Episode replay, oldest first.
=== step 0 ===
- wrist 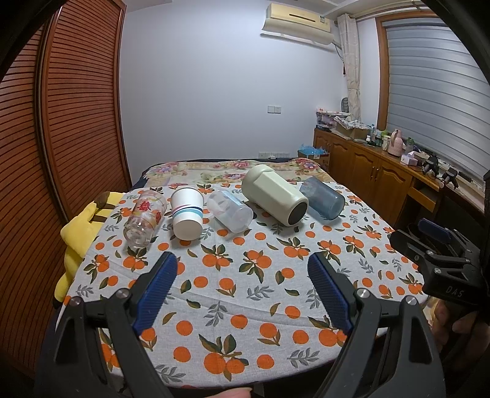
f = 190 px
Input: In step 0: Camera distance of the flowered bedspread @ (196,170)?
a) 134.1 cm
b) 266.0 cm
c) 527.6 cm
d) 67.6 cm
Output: a
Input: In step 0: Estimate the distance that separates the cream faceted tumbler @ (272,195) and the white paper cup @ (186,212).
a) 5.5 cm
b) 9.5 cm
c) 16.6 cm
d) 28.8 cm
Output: c
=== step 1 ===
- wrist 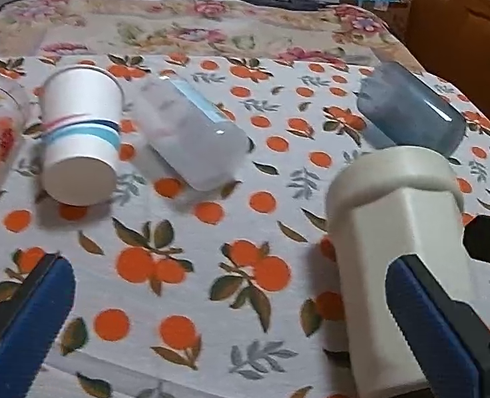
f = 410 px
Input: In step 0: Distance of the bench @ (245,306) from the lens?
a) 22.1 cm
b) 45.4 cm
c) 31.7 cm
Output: a
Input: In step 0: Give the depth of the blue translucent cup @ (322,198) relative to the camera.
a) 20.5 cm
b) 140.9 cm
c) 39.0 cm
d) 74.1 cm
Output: c
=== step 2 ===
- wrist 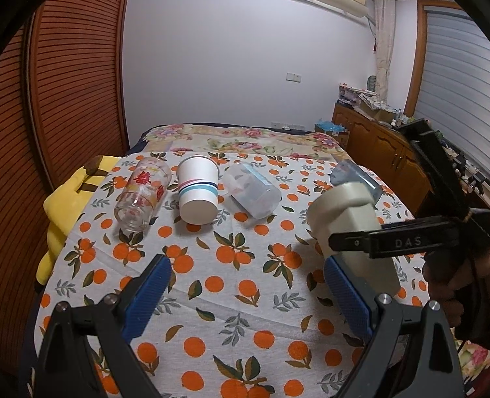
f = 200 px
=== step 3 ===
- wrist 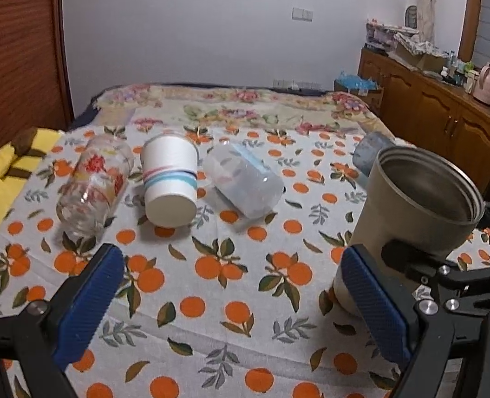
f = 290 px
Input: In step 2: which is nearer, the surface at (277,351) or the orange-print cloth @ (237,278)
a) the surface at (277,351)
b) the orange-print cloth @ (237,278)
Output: a
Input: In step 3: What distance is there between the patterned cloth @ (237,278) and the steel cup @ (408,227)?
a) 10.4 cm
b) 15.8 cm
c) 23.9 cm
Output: b
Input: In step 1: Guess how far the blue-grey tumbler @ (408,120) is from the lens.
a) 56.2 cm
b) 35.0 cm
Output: b
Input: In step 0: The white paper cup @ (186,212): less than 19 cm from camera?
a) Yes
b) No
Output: b
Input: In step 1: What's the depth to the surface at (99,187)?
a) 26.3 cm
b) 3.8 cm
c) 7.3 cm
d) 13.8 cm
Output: a
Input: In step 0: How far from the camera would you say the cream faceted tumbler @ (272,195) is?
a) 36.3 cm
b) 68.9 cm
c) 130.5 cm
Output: a
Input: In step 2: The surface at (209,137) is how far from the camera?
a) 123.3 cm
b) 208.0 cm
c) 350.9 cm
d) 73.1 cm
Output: a
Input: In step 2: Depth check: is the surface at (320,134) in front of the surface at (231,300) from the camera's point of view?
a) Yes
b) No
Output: b
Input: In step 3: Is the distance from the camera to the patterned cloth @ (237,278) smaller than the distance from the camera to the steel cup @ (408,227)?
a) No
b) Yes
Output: a
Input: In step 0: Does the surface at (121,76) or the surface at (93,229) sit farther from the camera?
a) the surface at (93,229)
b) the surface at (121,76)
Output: b
